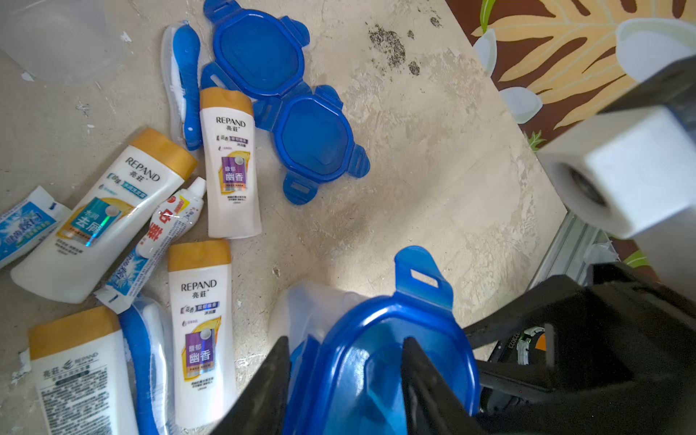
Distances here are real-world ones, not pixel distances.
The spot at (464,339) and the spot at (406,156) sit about 0.226 metres from each other.
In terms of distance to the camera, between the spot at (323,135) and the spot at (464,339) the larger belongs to the spot at (323,135).
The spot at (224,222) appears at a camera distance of 0.190 metres.
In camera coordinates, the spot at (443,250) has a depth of 0.303 metres.
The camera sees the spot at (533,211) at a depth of 0.387 metres.
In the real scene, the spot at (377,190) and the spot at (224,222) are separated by 0.161 metres, point to point.
